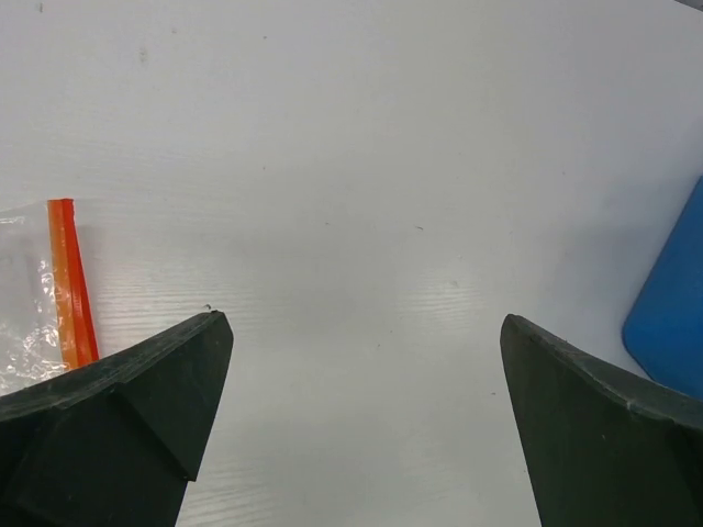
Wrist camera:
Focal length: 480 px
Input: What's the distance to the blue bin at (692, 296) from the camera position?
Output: ~43.4 cm
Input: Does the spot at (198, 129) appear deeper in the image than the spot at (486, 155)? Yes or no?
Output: no
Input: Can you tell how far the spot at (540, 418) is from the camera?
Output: ~10.8 cm
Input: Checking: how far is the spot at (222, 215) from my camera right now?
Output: ~38.0 cm
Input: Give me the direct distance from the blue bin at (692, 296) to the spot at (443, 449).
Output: ~28.0 cm
